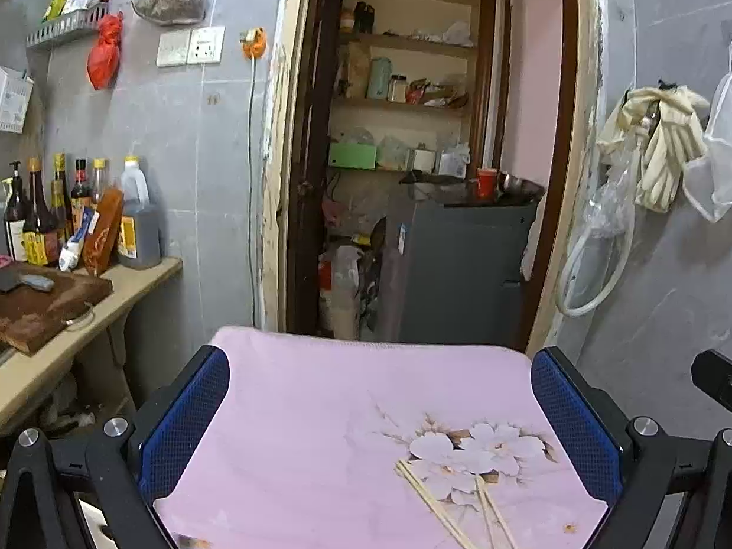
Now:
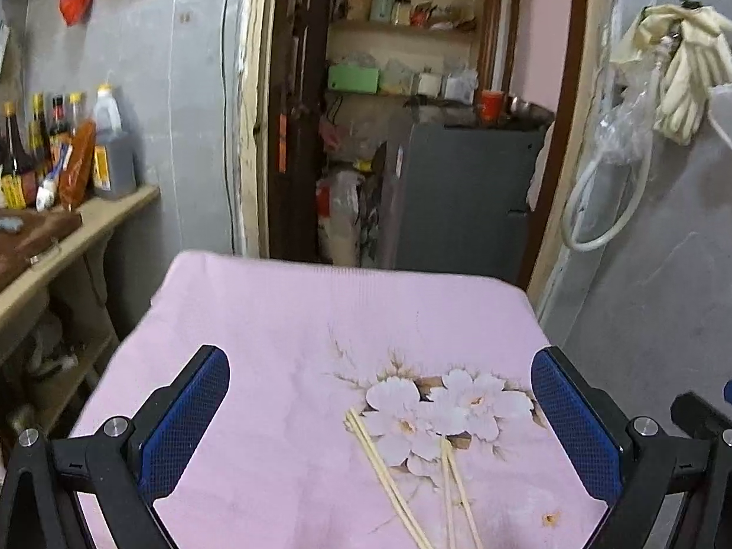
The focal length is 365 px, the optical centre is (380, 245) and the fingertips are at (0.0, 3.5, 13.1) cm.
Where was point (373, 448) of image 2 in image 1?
[423, 487]
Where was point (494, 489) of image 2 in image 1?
[522, 509]
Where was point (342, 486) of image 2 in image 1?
[403, 518]
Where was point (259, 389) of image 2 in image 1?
[318, 446]
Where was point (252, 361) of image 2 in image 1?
[308, 424]
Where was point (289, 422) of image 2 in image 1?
[350, 472]
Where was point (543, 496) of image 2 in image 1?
[562, 511]
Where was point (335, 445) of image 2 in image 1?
[391, 487]
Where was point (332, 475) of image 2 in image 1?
[393, 510]
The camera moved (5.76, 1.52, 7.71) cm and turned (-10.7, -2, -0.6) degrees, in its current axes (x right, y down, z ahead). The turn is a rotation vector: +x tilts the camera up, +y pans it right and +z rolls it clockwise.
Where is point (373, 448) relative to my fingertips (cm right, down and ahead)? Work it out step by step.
Same point in image 1: (423, 487)
Lens distortion: too large to triangulate
Depth ≈ 26.8 cm
Right of the camera ≈ -0.6 cm
Down from the camera ≈ 16.7 cm
From the fingertips = (right, down, depth) − fingertips = (-0.6, 16.7, 26.8) − (0.0, 3.5, 13.1) = (-0.6, 13.2, 13.7) cm
Between the fingers? no
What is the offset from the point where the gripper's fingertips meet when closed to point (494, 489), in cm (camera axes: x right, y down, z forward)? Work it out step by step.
Same point in image 1: (522, 509)
Lens distortion: too large to triangulate
Depth ≈ 23.2 cm
Right of the camera ≈ 9.1 cm
Down from the camera ≈ 19.3 cm
From the fingertips = (right, down, depth) − fingertips = (9.1, 19.3, 23.2) − (0.0, 3.5, 13.1) = (9.1, 15.8, 10.1) cm
Between the fingers? no
